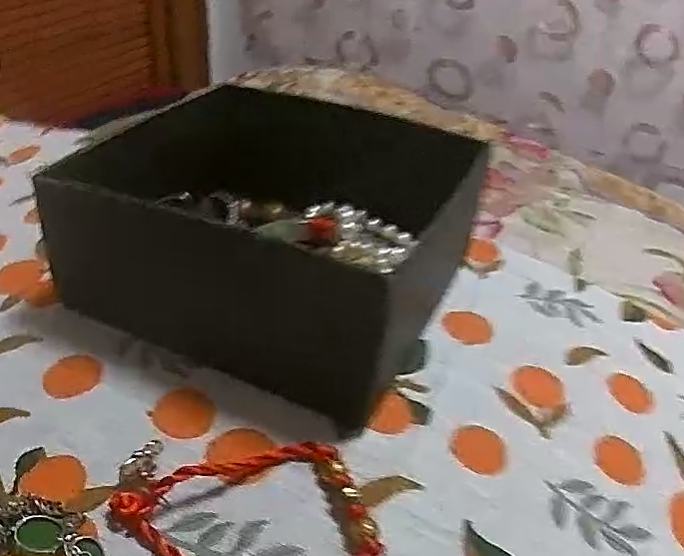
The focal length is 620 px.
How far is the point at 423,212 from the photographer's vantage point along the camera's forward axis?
0.271m

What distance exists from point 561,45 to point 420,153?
1.803 metres

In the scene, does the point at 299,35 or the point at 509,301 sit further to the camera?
the point at 299,35

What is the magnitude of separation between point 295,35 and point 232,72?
31.5cm

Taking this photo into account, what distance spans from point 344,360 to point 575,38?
6.302ft

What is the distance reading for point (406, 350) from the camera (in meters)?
0.205

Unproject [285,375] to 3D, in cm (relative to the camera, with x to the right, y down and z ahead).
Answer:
(-1.7, 3.0, 18.6)

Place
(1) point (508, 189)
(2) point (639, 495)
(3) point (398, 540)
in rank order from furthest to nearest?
(1) point (508, 189) > (2) point (639, 495) > (3) point (398, 540)

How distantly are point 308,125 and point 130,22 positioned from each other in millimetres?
1065

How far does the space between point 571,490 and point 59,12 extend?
1121 millimetres

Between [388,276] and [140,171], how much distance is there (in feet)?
0.449

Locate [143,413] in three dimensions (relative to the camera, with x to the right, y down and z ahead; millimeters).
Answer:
(-61, 41, 179)

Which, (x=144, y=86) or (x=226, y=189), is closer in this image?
(x=226, y=189)

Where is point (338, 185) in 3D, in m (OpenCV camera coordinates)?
(-0.001, -0.043, 0.284)

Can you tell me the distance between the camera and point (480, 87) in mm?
1964

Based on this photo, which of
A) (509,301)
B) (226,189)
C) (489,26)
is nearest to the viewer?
(509,301)

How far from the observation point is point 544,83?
6.110 feet

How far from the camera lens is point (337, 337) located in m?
0.169

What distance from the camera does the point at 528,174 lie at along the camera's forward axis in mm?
1155

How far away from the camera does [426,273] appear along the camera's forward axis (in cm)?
19.2

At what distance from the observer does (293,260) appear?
162 millimetres

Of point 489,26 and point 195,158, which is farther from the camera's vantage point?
point 489,26

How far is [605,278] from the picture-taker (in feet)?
2.901
